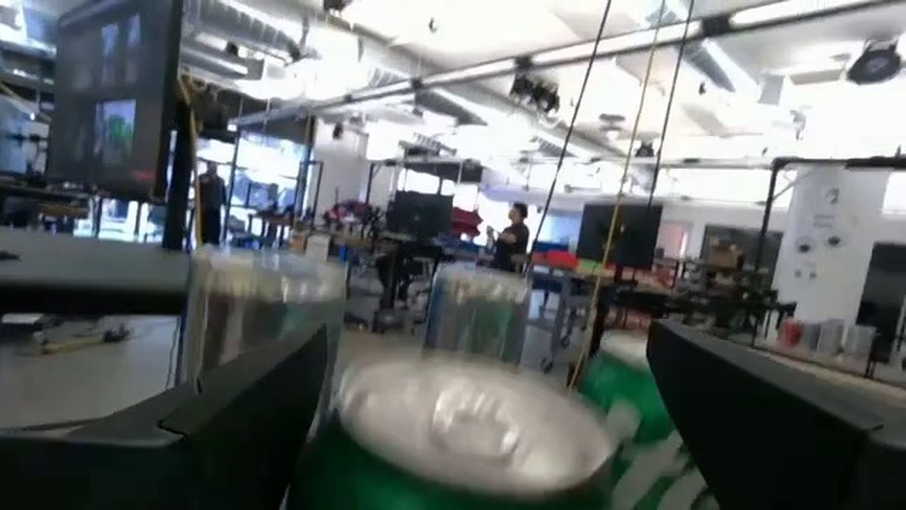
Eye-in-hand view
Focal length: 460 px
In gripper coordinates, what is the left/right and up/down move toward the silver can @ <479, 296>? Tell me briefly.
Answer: Go 0.4 centimetres right and 4.3 centimetres down.
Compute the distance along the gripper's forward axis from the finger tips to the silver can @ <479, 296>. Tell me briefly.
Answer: Roughly 11.2 centimetres ahead of the tips.
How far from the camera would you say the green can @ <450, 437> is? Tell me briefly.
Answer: It's roughly 7.9 centimetres from the lens.
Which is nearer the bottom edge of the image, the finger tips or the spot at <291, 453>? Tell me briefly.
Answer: The spot at <291, 453> is nearer the bottom of the image than the finger tips.
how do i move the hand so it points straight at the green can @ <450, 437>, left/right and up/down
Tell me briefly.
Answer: The move is 1.0 centimetres left and 0.0 centimetres down.
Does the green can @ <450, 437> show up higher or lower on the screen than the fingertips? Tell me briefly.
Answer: The green can @ <450, 437> is lower in the photo.
